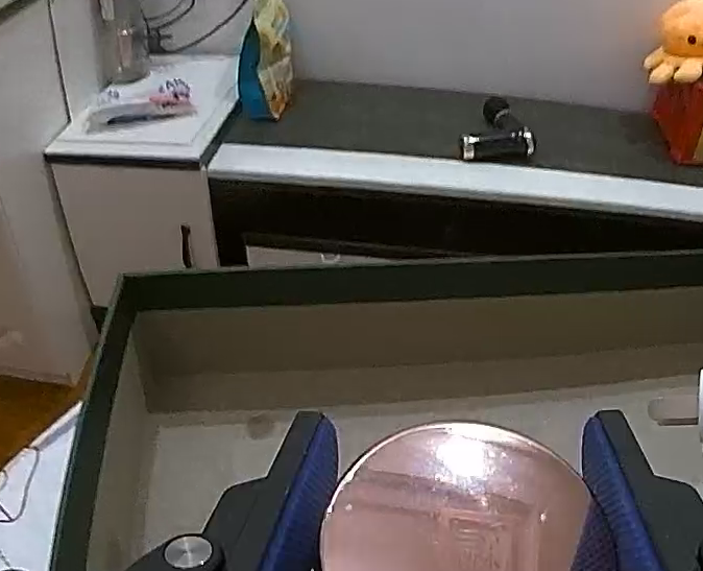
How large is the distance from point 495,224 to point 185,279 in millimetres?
801

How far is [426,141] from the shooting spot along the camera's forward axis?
105.5cm

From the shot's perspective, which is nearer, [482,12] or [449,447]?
[449,447]

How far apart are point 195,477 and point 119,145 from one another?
875mm

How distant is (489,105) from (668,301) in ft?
3.02

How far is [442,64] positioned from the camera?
1193 millimetres

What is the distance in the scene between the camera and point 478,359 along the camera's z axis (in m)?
0.27

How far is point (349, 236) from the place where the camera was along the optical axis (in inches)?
40.73

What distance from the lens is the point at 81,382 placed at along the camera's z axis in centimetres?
118.9

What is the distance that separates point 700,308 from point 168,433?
234mm

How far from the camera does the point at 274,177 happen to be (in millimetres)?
979

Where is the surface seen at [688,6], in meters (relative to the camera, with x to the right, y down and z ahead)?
(0.574, -0.490, 0.932)

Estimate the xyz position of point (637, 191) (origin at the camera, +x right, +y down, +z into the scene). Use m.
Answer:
(0.456, -0.151, 0.952)

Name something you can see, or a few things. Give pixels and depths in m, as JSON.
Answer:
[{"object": "open dark-rimmed box", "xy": [428, 278], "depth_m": 0.243}, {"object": "copper-lidded round tin", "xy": [455, 565], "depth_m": 0.083}]

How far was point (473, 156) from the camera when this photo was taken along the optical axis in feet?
3.26

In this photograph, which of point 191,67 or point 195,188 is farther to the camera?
point 191,67

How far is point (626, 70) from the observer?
113.8cm

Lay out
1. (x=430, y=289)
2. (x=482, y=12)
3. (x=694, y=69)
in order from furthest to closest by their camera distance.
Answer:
1. (x=482, y=12)
2. (x=694, y=69)
3. (x=430, y=289)
